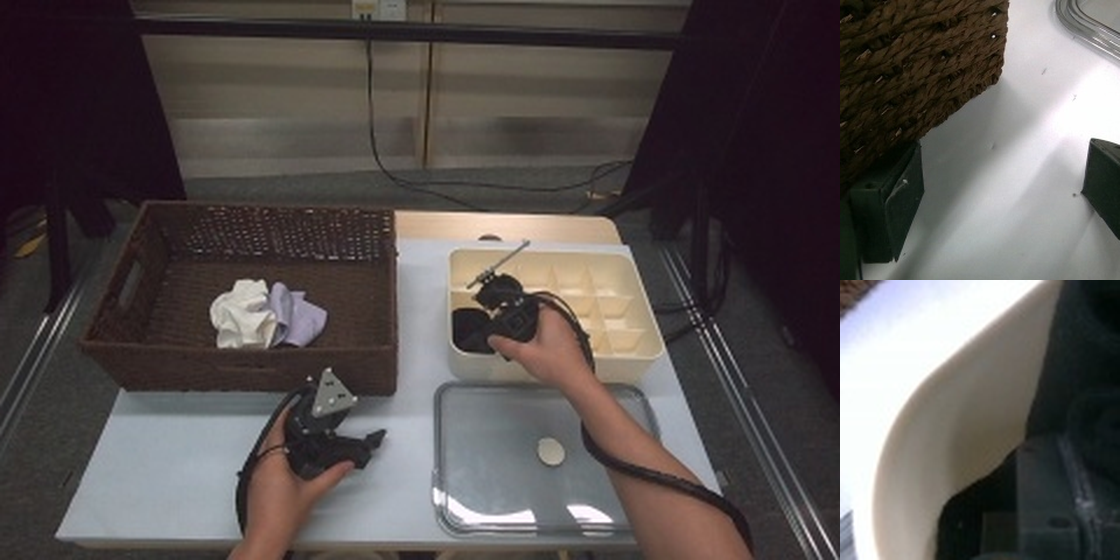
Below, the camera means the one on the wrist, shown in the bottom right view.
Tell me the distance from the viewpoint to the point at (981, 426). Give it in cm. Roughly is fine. 10 cm
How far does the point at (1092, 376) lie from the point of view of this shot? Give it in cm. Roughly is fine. 8 cm
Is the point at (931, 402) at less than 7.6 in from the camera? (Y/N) Y
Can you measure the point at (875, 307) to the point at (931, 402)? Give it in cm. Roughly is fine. 10 cm
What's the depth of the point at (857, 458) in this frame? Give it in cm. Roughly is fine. 17 cm
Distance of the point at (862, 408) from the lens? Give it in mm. 174 mm
